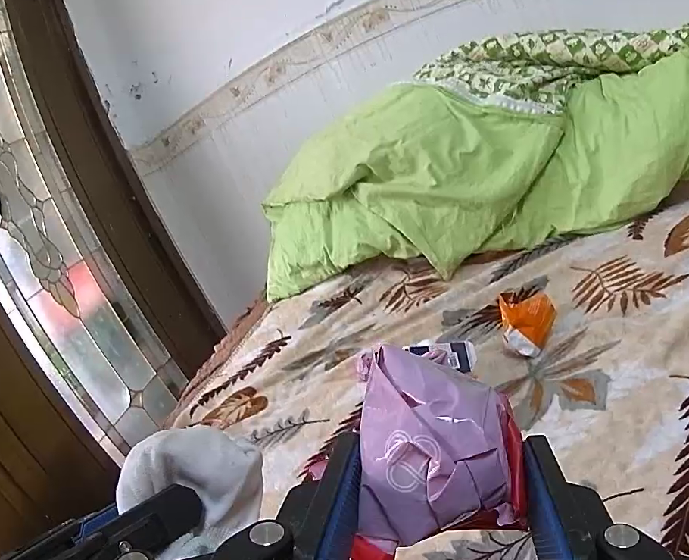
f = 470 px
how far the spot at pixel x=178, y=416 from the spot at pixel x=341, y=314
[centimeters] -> 36.3 centimeters
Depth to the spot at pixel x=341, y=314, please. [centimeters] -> 83.4 centimeters
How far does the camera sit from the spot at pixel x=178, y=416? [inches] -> 31.7 inches
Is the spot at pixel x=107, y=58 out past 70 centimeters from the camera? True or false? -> True
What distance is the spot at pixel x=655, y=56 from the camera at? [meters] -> 0.670 meters
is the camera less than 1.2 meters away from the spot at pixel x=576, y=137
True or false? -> True
